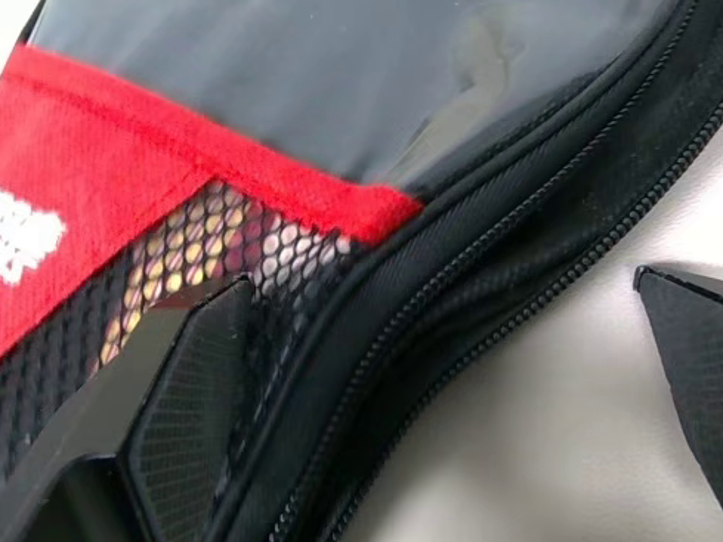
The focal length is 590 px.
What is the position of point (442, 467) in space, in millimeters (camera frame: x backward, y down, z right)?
(-106, 36, 15)

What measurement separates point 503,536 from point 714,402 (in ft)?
0.14

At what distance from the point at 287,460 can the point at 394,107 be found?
6.7 centimetres

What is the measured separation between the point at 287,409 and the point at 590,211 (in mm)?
62

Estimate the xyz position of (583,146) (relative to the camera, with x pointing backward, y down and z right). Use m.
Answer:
(-0.097, -0.022, 0.038)

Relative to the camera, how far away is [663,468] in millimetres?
99

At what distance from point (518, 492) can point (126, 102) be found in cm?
11.2

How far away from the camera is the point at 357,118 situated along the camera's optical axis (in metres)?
0.11

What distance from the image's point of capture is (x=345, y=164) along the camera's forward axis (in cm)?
10.8

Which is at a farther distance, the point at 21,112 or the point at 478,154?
the point at 21,112

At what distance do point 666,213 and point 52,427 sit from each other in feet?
0.33

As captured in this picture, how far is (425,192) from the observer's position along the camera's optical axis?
0.09 m

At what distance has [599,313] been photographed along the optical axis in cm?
10.1

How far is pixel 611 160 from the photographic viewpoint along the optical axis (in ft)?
0.33

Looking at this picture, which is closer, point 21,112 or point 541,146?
point 541,146

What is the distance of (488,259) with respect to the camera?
0.10 m

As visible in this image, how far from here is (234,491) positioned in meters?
0.09

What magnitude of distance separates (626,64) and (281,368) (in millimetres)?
79

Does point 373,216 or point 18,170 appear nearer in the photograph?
point 373,216

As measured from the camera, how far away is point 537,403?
0.11 m

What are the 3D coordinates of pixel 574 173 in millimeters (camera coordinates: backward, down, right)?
(-98, -17, 37)
